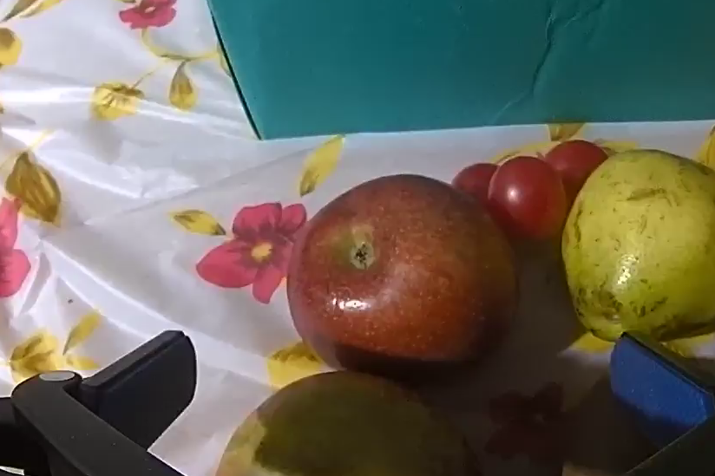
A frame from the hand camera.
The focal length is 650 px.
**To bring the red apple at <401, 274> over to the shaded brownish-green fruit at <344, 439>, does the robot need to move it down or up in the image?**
Down.

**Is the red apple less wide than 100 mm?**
Yes.

